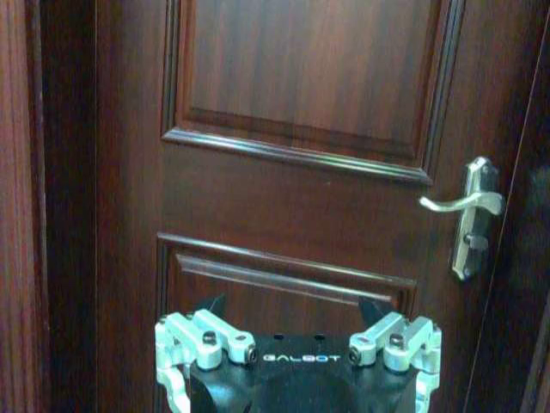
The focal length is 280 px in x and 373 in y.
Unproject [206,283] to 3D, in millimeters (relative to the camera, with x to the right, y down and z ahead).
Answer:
(-131, 101, 512)

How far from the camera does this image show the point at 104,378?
1.822ft

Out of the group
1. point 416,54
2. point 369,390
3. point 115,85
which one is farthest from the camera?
point 115,85

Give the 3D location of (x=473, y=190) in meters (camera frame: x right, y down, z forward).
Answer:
(0.305, -0.022, 0.437)

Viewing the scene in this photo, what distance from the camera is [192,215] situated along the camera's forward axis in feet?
1.622

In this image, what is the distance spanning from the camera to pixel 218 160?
47.7 centimetres

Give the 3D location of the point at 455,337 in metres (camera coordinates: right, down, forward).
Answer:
(0.305, 0.166, 0.484)

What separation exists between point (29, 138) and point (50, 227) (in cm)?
10.1

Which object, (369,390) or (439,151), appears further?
(439,151)

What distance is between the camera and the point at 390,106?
17.47 inches

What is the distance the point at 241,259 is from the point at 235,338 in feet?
1.187

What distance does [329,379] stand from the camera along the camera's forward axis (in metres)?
0.124

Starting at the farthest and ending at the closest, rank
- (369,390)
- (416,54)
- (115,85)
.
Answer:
(115,85) > (416,54) > (369,390)

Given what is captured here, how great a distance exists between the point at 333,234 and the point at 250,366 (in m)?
0.361

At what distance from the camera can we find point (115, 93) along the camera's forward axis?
473 millimetres

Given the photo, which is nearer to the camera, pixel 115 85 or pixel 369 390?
pixel 369 390

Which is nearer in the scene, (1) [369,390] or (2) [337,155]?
(1) [369,390]

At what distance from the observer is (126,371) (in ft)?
1.809

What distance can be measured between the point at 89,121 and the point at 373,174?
0.476 m

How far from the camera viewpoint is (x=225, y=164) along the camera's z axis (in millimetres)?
477

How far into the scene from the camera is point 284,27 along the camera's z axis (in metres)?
0.441

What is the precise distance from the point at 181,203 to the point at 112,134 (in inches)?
5.81

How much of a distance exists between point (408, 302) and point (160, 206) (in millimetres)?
451
